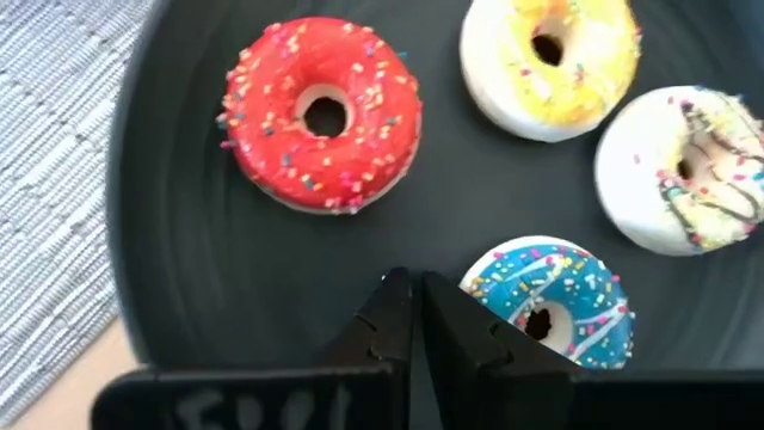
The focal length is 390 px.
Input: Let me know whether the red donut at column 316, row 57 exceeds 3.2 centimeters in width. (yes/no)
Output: yes
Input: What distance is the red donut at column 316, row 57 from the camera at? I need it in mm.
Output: It's roughly 91 millimeters from the lens.
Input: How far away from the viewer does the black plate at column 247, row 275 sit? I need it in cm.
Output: The black plate at column 247, row 275 sits about 10.1 centimeters away.
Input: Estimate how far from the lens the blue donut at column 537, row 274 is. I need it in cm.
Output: Somewhere near 9.7 centimeters.
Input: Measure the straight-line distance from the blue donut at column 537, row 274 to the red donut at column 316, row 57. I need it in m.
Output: approx 0.076 meters
